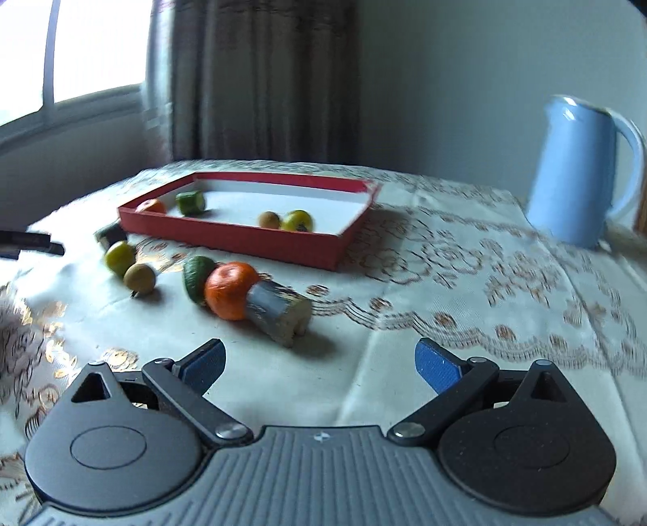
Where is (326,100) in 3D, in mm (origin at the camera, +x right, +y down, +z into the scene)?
(23, -715, 1143)

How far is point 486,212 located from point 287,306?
40.0cm

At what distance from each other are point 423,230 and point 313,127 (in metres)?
1.018

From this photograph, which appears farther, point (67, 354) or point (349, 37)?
point (349, 37)

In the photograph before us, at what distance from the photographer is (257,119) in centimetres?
94.1

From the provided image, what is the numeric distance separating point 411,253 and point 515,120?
0.950 meters

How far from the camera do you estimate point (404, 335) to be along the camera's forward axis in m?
0.203

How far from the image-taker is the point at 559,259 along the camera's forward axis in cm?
30.6

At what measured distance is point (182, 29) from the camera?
624 mm

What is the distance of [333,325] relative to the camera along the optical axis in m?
0.213

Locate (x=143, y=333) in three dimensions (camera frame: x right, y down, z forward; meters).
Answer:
(-0.131, 0.047, 0.194)

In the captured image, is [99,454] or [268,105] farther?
[268,105]

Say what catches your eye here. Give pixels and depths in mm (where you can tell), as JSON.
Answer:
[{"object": "yellow-green fruit", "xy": [298, 221], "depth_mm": 305}, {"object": "grey cut cylinder", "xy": [279, 313], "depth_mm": 181}, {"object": "green wedge", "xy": [197, 277], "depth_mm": 223}, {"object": "small tan fruit", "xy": [269, 219]}]

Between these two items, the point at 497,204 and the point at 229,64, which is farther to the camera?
the point at 229,64

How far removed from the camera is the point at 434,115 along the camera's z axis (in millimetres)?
1018

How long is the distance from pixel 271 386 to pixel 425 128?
119.2cm

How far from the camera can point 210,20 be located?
0.638 meters

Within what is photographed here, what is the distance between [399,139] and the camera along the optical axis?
1.168 m
